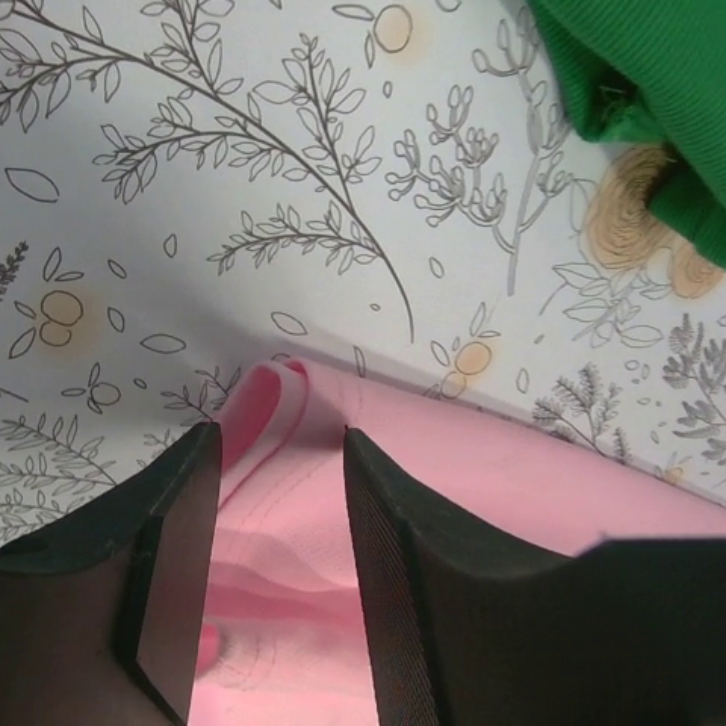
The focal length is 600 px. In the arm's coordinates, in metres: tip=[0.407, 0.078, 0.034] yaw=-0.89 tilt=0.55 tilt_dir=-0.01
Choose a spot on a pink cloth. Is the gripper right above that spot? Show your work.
Pink cloth: pixel (283, 642)
Spot straight below the gripper: (272, 432)
Error right in the image ~ 0.001 m
Error up in the image ~ -0.070 m
Image right, in the arm's axes = (cos(yaw), sin(yaw)) = (cos(-0.89), sin(-0.89)) = (0.629, -0.777)
Image up, in the arm's axes = (-sin(yaw), cos(yaw)) = (0.777, 0.629)
Move = error right * image right + error up * image up = 0.001 * (0.629, -0.777) + (-0.070) * (0.777, 0.629) = (-0.054, -0.045) m
New position = tip + move = (0.407, 0.078) + (-0.054, -0.045) = (0.353, 0.033) m
Length of the move = sqrt((-0.054)**2 + (-0.045)**2) = 0.070 m
Lined up (within 0.02 m)? 0.070 >= 0.02, so no
